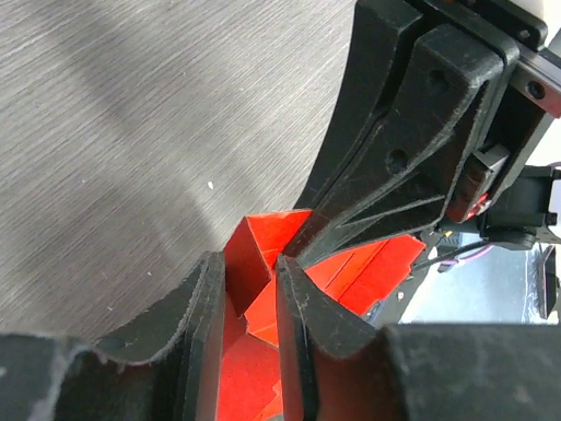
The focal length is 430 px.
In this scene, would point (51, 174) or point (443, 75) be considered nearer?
point (443, 75)

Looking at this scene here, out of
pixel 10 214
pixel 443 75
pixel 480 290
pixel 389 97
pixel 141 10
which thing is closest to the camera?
pixel 443 75

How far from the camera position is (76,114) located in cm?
25.5

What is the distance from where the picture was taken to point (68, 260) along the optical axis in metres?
0.258

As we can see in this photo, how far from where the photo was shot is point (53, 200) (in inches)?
9.82

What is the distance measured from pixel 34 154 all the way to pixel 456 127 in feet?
0.730

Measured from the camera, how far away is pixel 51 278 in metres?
0.252

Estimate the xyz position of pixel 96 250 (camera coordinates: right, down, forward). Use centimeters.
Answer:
(-11.8, 2.6, 27.0)

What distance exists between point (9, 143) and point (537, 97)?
0.249 m

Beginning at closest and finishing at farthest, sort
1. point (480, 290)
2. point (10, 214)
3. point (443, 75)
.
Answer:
point (443, 75)
point (10, 214)
point (480, 290)

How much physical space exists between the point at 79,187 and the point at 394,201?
189 mm

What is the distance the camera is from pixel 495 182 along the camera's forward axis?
17.7cm

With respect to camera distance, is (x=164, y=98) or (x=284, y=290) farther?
(x=164, y=98)

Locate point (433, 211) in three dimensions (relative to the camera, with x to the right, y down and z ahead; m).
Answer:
(0.068, 0.000, 0.195)

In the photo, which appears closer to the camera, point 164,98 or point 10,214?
point 10,214

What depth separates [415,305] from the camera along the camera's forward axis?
1.833 ft

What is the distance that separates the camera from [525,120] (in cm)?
14.7

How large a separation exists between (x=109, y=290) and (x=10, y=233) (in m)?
0.071

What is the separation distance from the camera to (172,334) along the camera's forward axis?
0.247ft

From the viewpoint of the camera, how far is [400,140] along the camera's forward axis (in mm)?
147

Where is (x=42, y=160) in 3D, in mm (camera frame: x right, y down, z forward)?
(-140, -29, 243)

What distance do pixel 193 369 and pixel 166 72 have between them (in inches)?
10.45
